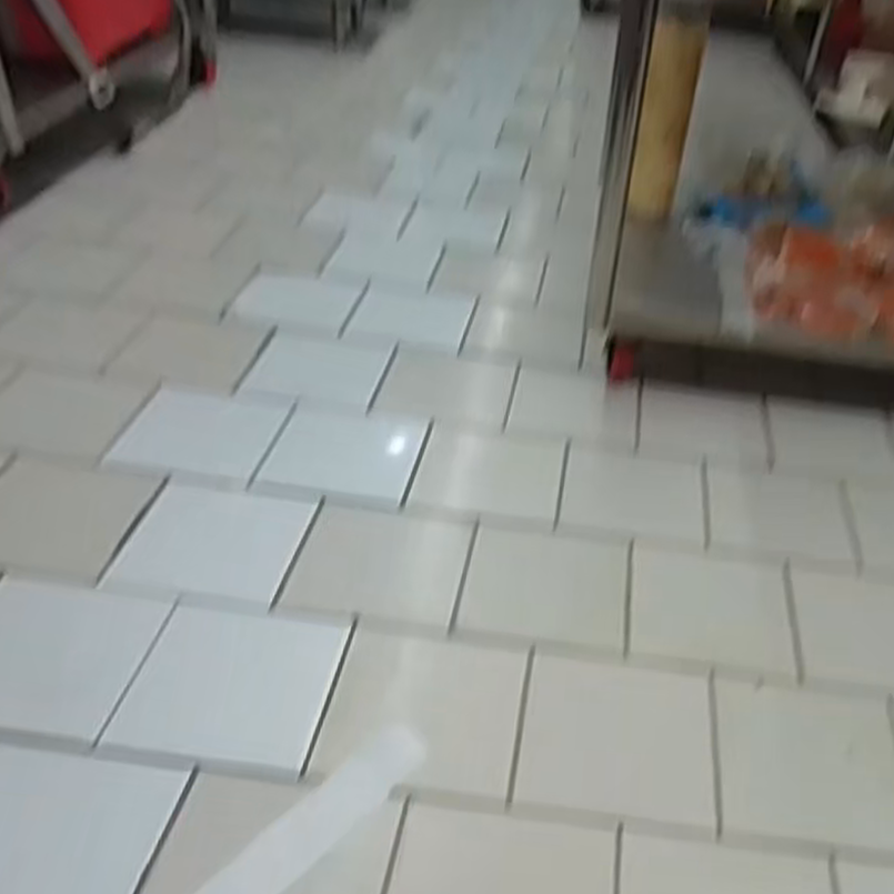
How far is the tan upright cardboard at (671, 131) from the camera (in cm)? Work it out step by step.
Edges: (684, 18), (644, 220)
Actual size ~ 31.7 cm
Size in the image = sqrt((684 - 644)**2 + (220 - 18)**2) = 206 px
Focal length ~ 870 px
Distance = focal length * actual size / size in the image = 870 * 31.7 / 206 = 133.9 cm
